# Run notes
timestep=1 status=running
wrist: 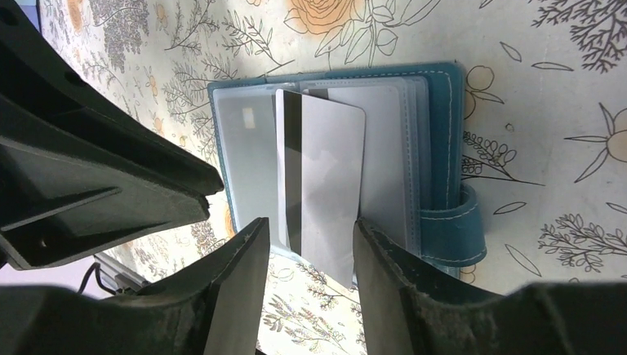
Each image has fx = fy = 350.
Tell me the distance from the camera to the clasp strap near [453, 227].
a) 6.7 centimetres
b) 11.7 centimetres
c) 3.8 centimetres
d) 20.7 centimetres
b) 11.7 centimetres
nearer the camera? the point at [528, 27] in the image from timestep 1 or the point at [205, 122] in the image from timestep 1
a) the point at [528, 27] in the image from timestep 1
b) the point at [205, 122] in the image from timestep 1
a) the point at [528, 27] in the image from timestep 1
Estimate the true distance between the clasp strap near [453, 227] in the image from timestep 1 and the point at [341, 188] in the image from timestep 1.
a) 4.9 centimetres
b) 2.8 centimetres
a) 4.9 centimetres
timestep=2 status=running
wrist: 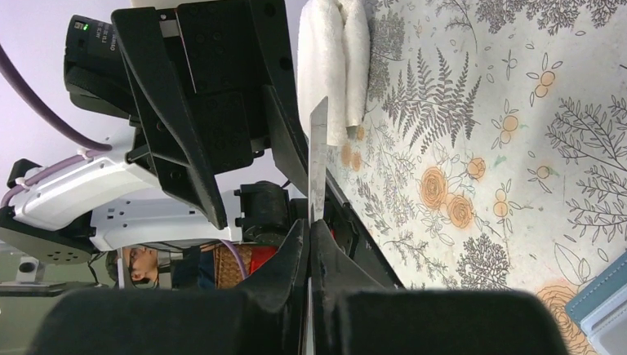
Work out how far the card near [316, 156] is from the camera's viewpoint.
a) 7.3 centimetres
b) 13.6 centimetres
b) 13.6 centimetres
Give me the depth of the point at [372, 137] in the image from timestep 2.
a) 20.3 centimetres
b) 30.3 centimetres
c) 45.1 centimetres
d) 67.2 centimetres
c) 45.1 centimetres
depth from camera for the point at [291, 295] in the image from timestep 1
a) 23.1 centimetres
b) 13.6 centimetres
a) 23.1 centimetres
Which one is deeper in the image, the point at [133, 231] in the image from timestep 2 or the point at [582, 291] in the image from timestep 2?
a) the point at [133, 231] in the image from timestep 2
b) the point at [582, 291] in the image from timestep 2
a) the point at [133, 231] in the image from timestep 2
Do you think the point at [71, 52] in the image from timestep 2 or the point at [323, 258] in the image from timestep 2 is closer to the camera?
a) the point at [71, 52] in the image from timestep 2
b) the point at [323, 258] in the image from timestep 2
b) the point at [323, 258] in the image from timestep 2
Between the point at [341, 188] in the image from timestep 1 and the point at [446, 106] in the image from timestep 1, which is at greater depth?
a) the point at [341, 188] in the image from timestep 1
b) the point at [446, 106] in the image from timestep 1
a) the point at [341, 188] in the image from timestep 1
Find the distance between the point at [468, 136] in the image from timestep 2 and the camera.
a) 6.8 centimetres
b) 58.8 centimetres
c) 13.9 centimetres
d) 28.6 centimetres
d) 28.6 centimetres
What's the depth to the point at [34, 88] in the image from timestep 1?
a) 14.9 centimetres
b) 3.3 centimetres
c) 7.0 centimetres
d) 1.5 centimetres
a) 14.9 centimetres
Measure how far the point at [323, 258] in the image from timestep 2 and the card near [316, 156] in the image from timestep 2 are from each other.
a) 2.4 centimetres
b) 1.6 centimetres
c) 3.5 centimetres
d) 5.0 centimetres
d) 5.0 centimetres
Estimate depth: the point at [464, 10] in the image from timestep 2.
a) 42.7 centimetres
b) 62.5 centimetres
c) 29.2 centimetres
c) 29.2 centimetres
